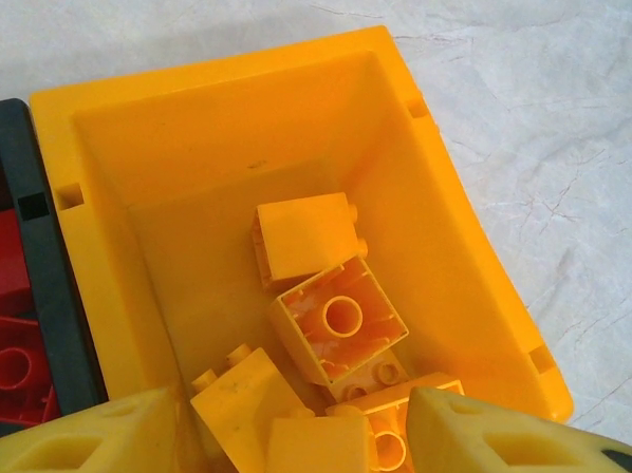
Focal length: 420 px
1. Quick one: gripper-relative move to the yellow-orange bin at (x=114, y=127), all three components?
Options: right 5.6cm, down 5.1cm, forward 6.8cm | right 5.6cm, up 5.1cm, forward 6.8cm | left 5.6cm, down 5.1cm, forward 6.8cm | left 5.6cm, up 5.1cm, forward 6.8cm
left 5.6cm, up 5.1cm, forward 6.8cm
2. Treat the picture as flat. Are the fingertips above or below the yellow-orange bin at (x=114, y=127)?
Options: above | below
below
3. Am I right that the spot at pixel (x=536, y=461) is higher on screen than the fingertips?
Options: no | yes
no
